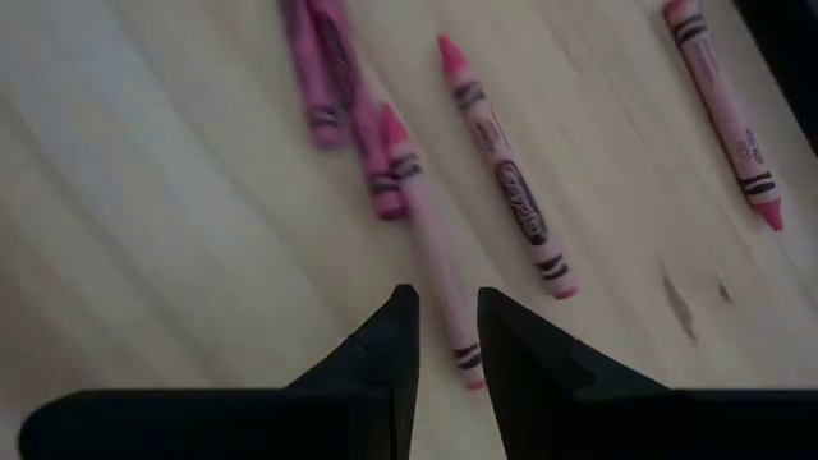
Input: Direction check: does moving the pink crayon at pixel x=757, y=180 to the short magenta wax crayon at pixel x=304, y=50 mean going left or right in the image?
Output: left
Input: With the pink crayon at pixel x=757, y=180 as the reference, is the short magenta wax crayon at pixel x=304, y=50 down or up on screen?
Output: up
